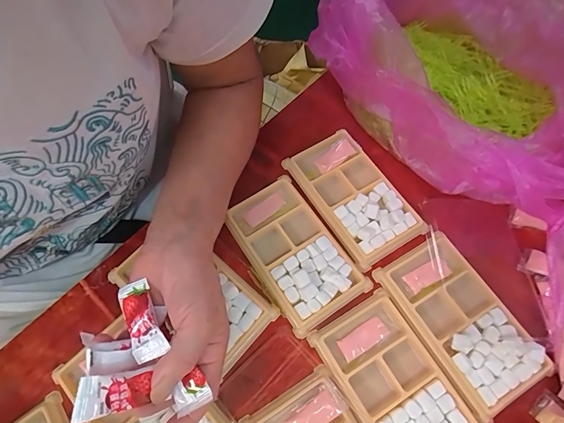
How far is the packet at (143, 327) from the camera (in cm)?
25.4
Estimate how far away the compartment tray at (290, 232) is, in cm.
33.2
